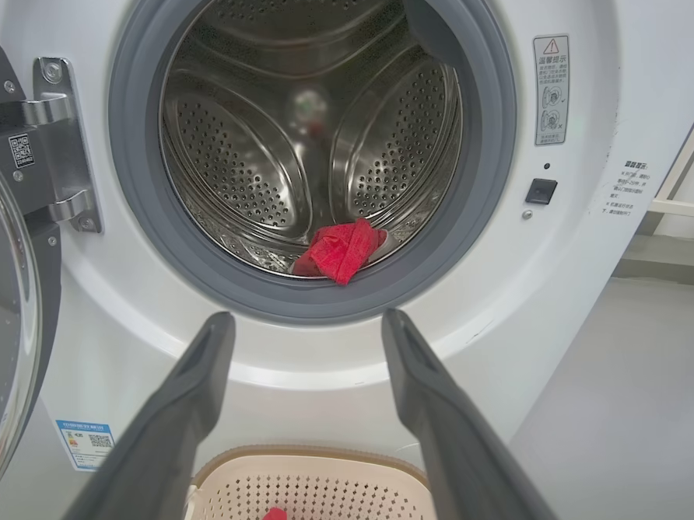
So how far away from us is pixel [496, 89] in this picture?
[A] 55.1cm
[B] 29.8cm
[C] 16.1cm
B
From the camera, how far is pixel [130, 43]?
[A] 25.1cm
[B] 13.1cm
A
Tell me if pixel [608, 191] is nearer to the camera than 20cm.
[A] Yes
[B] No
B
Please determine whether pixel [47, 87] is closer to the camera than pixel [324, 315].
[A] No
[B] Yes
B
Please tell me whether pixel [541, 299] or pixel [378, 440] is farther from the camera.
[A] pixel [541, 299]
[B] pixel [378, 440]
B
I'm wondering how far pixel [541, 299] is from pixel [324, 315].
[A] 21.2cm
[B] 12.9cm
A
